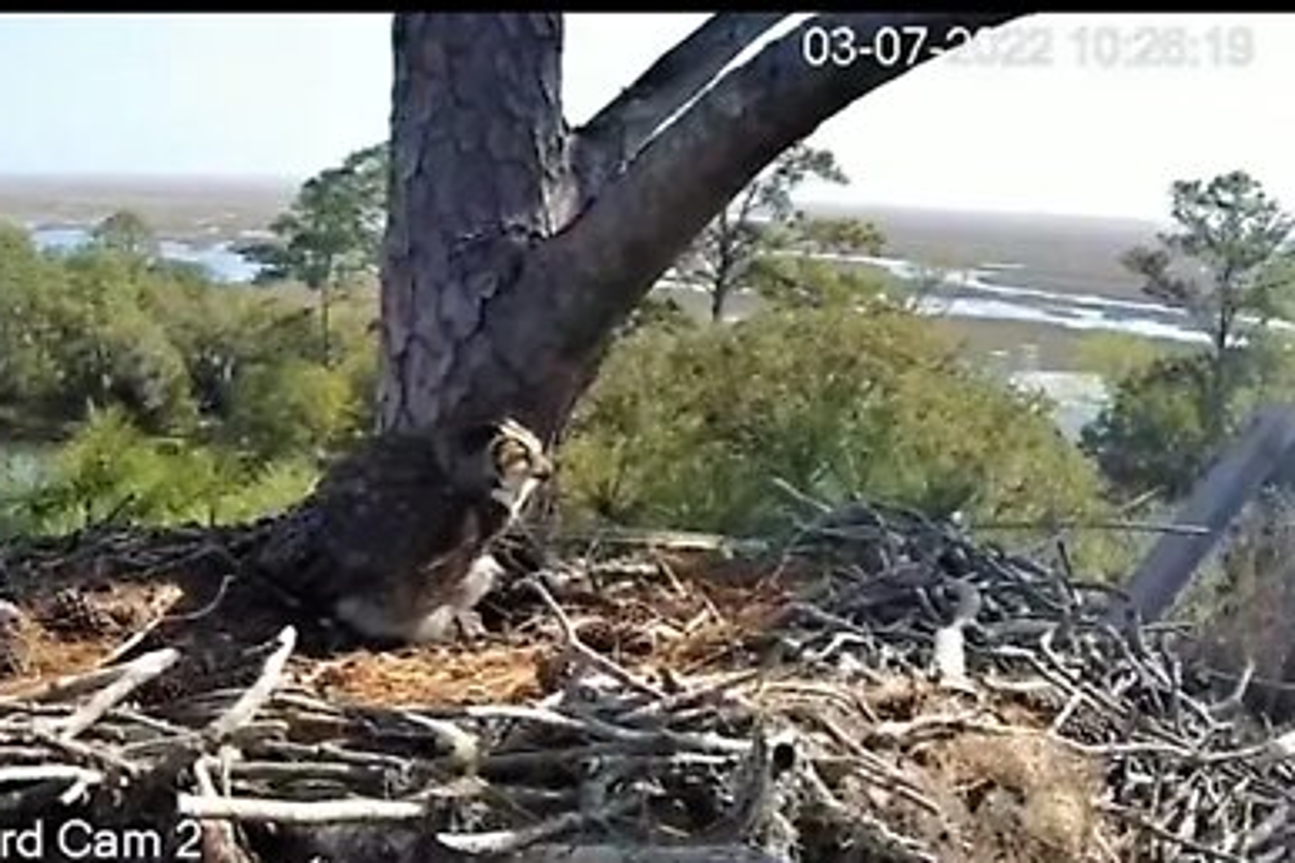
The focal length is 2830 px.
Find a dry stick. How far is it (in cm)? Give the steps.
Location: (302, 811)
Edges: (182, 807), (426, 811)
Size in the image = √((426 - 182)² + (811 - 807)²) = 244 px
Actual size ≈ 37.7 cm
Depth = focal length · actual size / size in the image = 2830 · 37.7 / 244 = 437.3 cm
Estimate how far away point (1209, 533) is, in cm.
628.6
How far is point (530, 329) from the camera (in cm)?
562.7
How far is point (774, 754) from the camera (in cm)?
440.4
